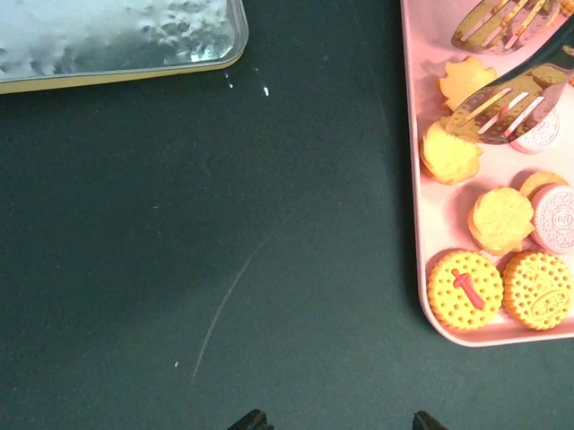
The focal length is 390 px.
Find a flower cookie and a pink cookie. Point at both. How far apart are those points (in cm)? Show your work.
Flower cookie: at (465, 286), depth ~ 23.3 cm
Pink cookie: at (560, 219), depth ~ 24.5 cm
Offset in the image plane ~ 7.6 cm
Depth offset = 24.5 - 23.3 = 1.2 cm
Straight-line distance = sqrt(offset in the image plane**2 + depth offset**2) = sqrt(7.6**2 + 1.2**2) = 7.7 cm
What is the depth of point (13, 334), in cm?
19.6
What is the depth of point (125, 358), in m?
0.204
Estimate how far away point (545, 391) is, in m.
0.246
